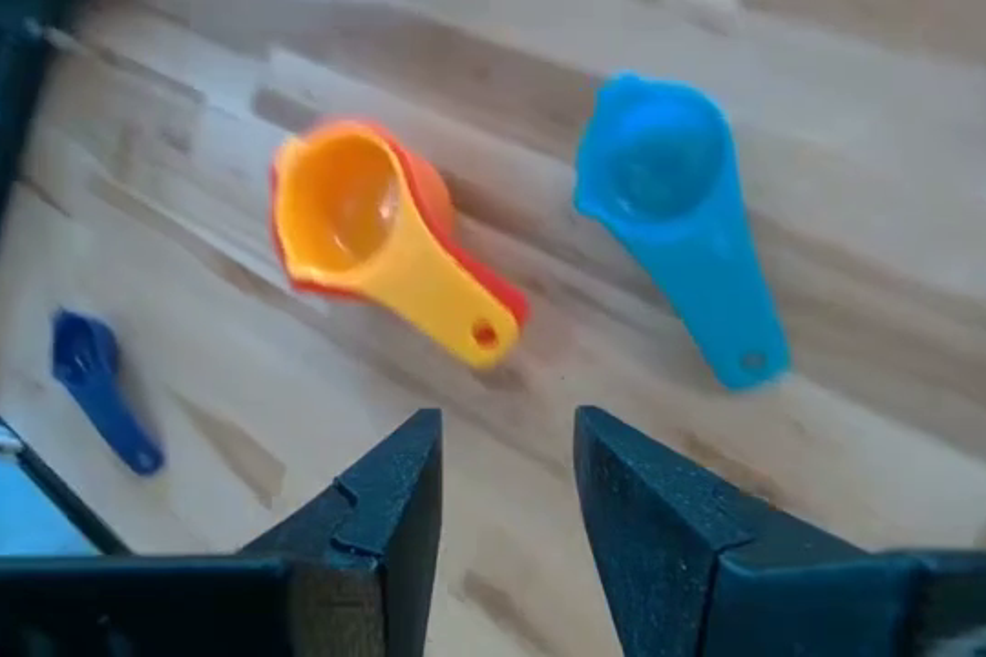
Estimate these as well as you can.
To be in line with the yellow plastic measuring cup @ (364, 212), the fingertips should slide 6.1 cm to the left.
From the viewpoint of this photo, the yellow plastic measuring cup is 30.4 cm away.
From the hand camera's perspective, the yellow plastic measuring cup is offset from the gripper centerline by 0.7 cm up.
